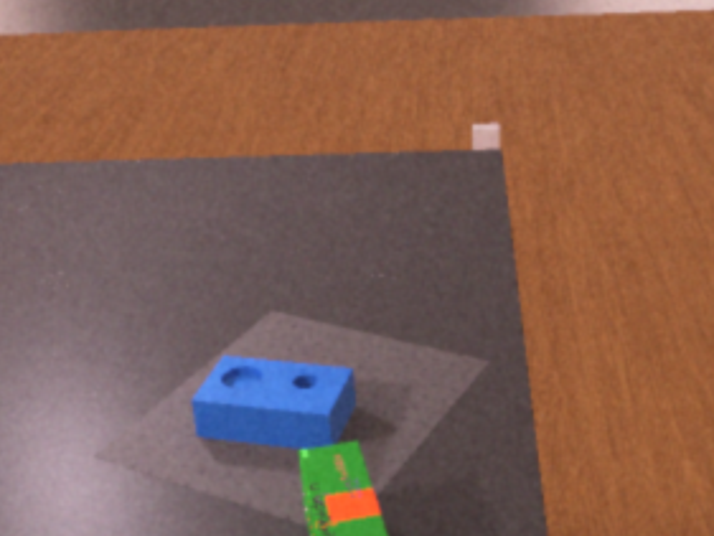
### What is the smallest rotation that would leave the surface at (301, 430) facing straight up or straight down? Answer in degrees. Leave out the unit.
90

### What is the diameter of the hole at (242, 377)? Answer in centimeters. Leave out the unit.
3.4

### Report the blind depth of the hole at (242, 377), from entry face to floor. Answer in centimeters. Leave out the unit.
0.8

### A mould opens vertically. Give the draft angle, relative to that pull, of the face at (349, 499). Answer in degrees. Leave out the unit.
90

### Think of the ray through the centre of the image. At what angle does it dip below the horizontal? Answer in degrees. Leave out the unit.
27

